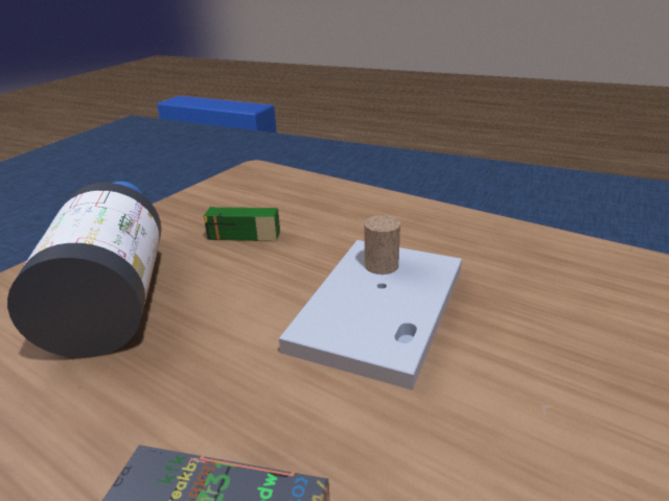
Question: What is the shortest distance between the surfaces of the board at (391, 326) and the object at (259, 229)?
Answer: 61 mm

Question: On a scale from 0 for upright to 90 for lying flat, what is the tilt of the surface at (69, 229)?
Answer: 85°

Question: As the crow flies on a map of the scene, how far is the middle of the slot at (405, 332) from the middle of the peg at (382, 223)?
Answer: 67 mm

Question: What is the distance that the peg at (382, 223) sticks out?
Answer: 30 mm

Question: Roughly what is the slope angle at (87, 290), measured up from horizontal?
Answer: 90°

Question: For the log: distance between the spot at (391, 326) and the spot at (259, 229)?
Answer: 143 mm

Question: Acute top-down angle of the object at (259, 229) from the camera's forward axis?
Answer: 83°

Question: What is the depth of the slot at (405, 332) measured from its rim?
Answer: 8 mm

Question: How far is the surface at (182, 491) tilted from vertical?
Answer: 90°

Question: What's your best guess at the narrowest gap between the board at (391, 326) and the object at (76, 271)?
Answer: 72 mm

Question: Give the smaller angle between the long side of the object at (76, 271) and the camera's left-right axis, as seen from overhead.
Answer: 80°

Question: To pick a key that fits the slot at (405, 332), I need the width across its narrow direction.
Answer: 10 mm

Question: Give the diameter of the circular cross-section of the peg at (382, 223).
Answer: 22 mm

